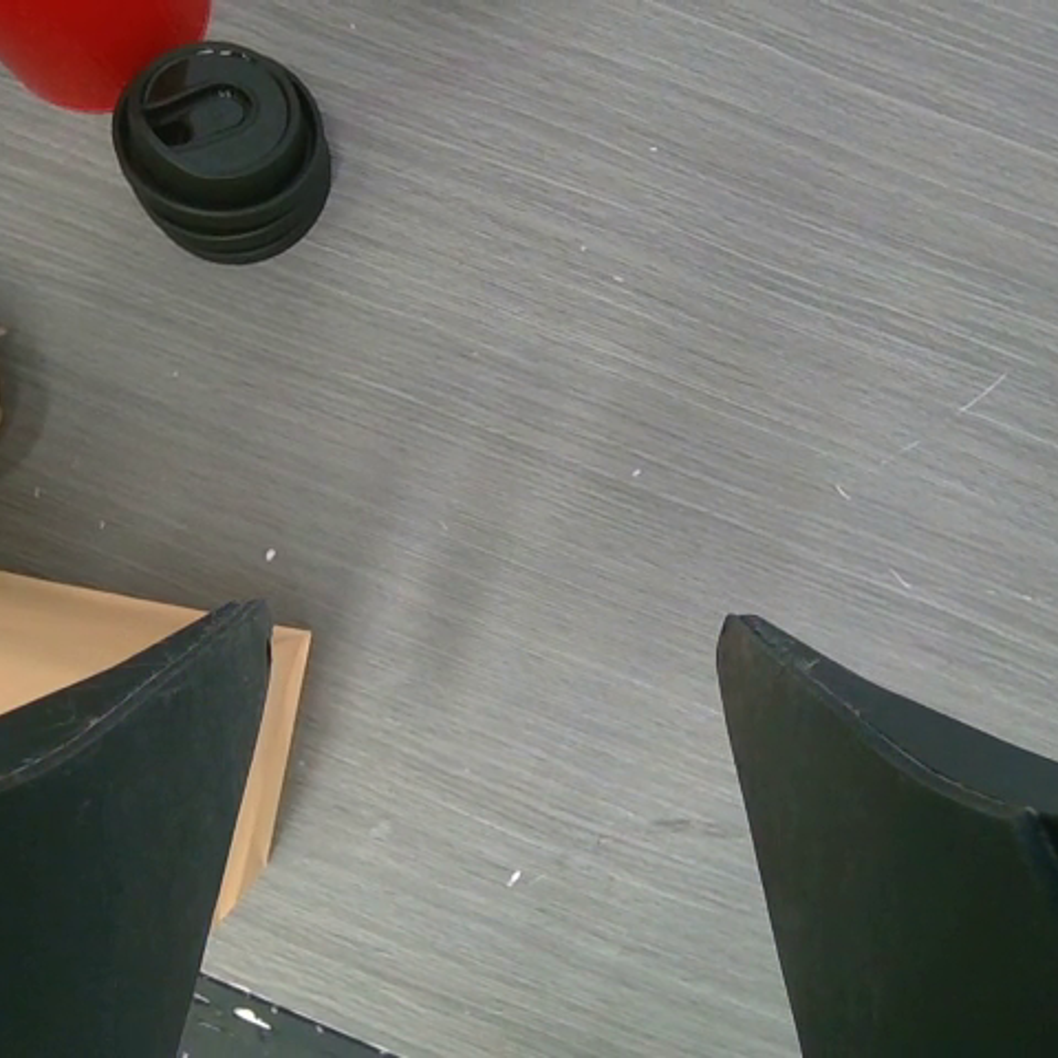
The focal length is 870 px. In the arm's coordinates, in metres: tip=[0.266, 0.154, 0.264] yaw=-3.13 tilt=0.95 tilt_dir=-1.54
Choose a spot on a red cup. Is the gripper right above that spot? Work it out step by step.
Red cup: at (73, 49)
Going straight down, the gripper lands at: (511, 607)
Error right in the image ≈ -0.187 m
Error up in the image ≈ 0.236 m
Image right, in the arm's axes = (cos(yaw), sin(yaw)) = (cos(-3.13), sin(-3.13)) = (-1.000, -0.012)
Image up, in the arm's axes = (-sin(yaw), cos(yaw)) = (0.012, -1.000)
Move = error right × image right + error up × image up = -0.187 × (-1.000, -0.012) + 0.236 × (0.012, -1.000) = (0.190, -0.234) m
New position = tip + move = (0.266, 0.154) + (0.190, -0.234) = (0.456, -0.080) m
Distance to move = √(0.190² + (-0.234)²) = 0.301 m
Lined up (within 0.02 m)? 0.301 ≥ 0.02, so no
